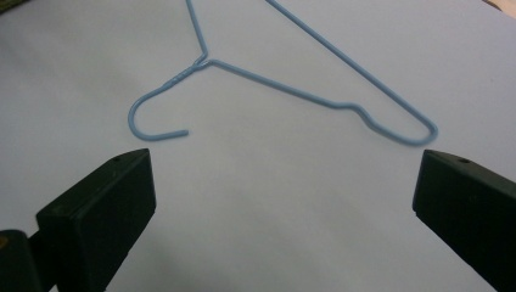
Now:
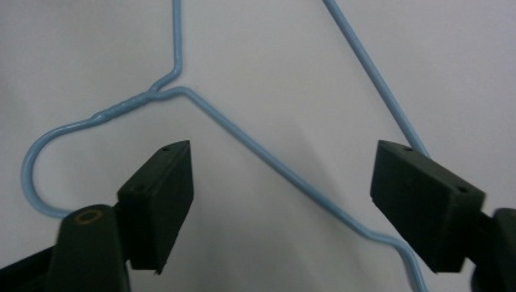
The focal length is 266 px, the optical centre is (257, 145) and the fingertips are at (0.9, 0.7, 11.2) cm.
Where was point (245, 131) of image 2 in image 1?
[254, 74]
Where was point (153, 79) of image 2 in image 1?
[193, 59]
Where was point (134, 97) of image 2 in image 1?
[185, 70]
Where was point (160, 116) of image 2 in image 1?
[202, 77]
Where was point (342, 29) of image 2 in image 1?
[290, 17]
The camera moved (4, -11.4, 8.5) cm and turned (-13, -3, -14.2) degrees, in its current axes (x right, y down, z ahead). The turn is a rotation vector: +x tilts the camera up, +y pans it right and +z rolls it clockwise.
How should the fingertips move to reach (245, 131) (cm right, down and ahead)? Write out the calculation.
In image 1: (254, 74)
Lens distortion: small
Without the rotation = (254, 74) rotated by (13, 3, 14.2) degrees = (295, 8)
Shift in y = 8 - 131 = -123 px
Pixels from centre = 8 - 145 = -137 px
Depth = (focal length · move down - pixels from centre · move ahead) / shift = (266 · (-11.4) - (-137) · 8.5) / (-123) = (-3032.4 - (-1164.5)) / (-123) = -1867.9 / (-123) = 15.2 cm
Right of the camera = (x - centre x) · depth / focal length = (245 - 257) · 15.2 / 266 = -0.7 cm
Down from the camera = (y - centre y) · depth / focal length = (131 - 145) · 15.2 / 266 = -0.8 cm
From the fingertips = (right, down, depth) - fingertips = (-0.7, -0.8, 15.2) - (0.9, 0.7, 11.2) = (-1.6, -1.5, 4.0) cm
Between the fingers? no
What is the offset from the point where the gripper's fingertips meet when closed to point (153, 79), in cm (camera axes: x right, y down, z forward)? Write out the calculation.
In image 1: (193, 59)
Lens distortion: small
Without the rotation = (193, 59) rotated by (13, 3, 14.2) degrees = (234, -26)
Shift in y = -26 - 79 = -105 px
Pixels from centre = -26 - 145 = -171 px
Depth = (focal length · move down - pixels from centre · move ahead) / shift = (266 · (-11.4) - (-171) · 8.5) / (-105) = (-3032.4 - (-1453.5)) / (-105) = -1578.9 / (-105) = 15.0 cm
Right of the camera = (x - centre x) · depth / focal length = (153 - 257) · 15.0 / 266 = -5.9 cm
Down from the camera = (y - centre y) · depth / focal length = (79 - 145) · 15.0 / 266 = -3.7 cm
From the fingertips = (right, down, depth) - fingertips = (-5.9, -3.7, 15.0) - (0.9, 0.7, 11.2) = (-6.8, -4.4, 3.8) cm
Between the fingers? no
